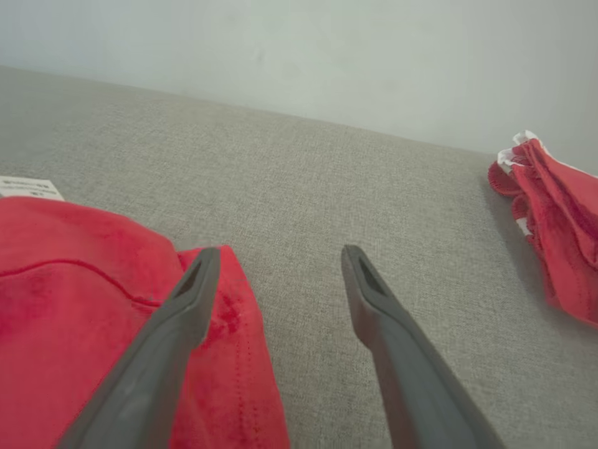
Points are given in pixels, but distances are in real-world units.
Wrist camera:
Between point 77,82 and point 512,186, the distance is 431 mm.
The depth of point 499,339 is 156 mm.
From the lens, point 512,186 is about 241 mm away.
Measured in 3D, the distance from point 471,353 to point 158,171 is 226 mm.
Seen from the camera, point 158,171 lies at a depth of 219 mm.
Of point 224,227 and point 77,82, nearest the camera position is point 224,227.
